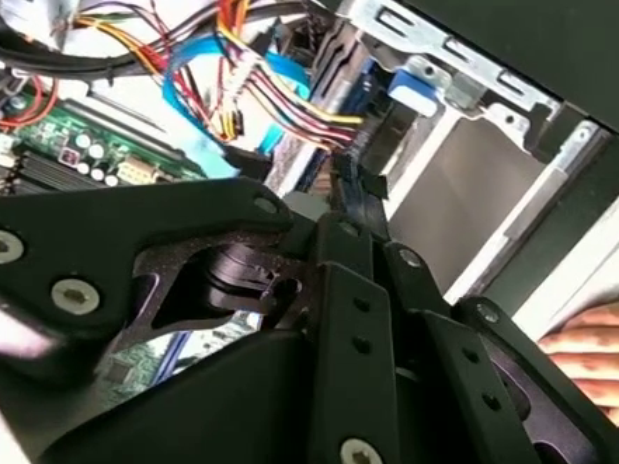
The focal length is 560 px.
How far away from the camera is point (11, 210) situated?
77 mm

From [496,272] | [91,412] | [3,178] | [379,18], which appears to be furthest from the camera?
[3,178]

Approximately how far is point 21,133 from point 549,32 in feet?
1.00

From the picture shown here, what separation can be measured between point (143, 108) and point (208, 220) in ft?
0.90

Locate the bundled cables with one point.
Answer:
(243, 77)

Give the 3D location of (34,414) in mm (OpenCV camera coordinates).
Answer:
(-32, 22, 65)

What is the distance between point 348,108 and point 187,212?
0.12m

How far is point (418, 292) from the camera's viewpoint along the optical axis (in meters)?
0.12

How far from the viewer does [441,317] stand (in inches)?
4.09

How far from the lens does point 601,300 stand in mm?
446

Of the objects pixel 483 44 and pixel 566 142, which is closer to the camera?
pixel 483 44

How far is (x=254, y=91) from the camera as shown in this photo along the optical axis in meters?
0.20

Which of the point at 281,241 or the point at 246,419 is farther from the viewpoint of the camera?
the point at 281,241

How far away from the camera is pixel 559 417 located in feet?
0.33

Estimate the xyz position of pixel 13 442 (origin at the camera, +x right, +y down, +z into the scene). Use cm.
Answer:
(-3.3, 2.3, 6.2)

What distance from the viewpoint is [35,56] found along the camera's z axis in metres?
0.26

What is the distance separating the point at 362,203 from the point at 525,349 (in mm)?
58

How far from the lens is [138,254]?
0.276ft
